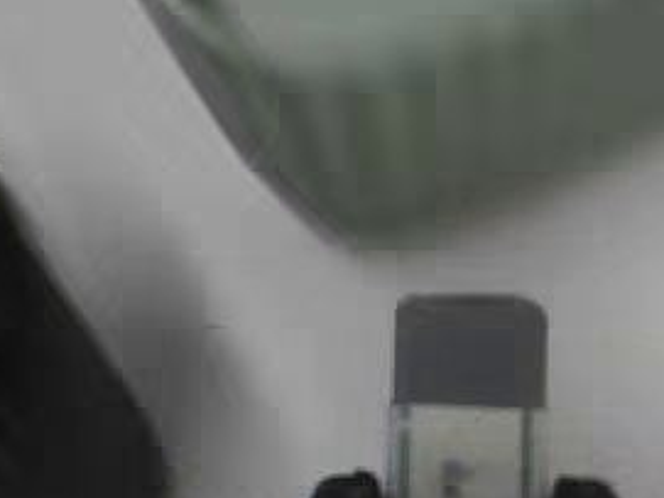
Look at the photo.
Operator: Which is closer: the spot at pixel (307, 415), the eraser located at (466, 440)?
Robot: The eraser located at (466, 440).
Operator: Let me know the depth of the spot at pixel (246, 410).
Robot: 10.6 inches.
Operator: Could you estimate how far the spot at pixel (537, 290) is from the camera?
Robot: 10.8 inches.
